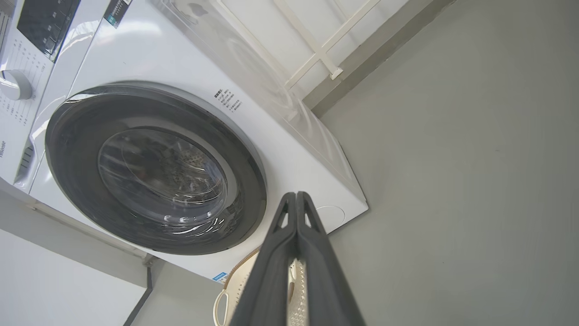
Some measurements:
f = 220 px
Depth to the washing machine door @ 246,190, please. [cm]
Close to 47.0 cm.
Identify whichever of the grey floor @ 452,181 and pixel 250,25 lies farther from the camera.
Pixel 250,25 is more distant.
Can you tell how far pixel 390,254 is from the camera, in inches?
Its depth is about 19.0 in.
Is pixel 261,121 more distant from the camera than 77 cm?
no
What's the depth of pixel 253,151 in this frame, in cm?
43.5 cm, roughly.
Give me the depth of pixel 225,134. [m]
The depth is 0.390 m.
